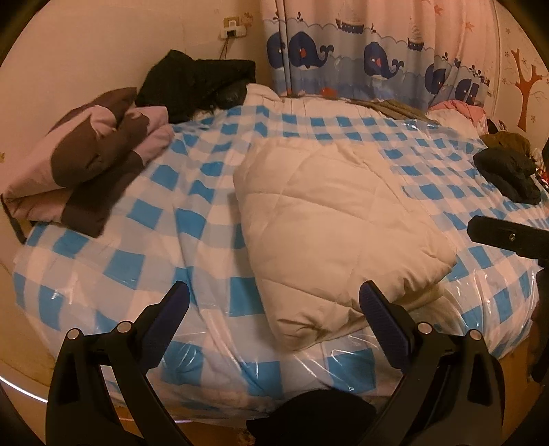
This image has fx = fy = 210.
Q: Give me the depth of the checked bed cover near (192, 219).
(A) 1.952 m
(B) 0.335 m
(C) 1.085 m
(D) 0.603 m
A: B
Q: For the spot at pixel (252, 251) and the spot at pixel (195, 62), which is farther from the camera?
(A) the spot at pixel (195, 62)
(B) the spot at pixel (252, 251)
A: A
Q: Tell me the distance from the camera to the spot at pixel (294, 313).
(A) 0.078 m
(B) 0.165 m
A: B
Q: How far back from the lens is the spot at pixel (292, 67)?
(A) 1.457 m
(B) 0.871 m
A: B
